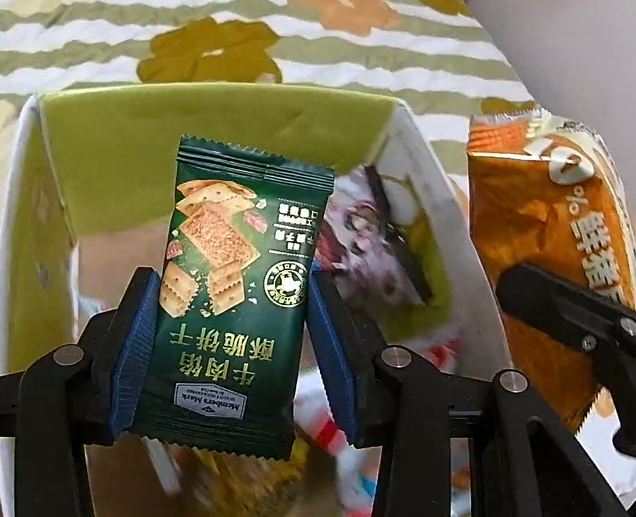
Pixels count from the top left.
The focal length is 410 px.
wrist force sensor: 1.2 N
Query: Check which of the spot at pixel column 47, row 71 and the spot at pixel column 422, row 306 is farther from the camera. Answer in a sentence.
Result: The spot at pixel column 47, row 71, it's more distant.
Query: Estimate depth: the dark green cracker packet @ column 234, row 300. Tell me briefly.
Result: Estimated at 11.6 cm.
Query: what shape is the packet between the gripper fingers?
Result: It's a flat rectangle with crimped ends.
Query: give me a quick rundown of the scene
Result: A black gripper is holding a dark green snack packet over an open box with more wrapped items inside. An orange packet is on the right next to another black gripper part. Everything sits over a striped, flower-patterned fabric.
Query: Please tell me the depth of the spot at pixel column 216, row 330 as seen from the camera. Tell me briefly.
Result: Close to 11.3 cm.
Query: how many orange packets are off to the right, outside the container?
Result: There is one.
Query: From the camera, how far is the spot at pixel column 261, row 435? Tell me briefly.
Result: Maybe 11.3 cm.
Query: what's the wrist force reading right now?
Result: 1.2 N
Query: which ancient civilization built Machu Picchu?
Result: The Inca
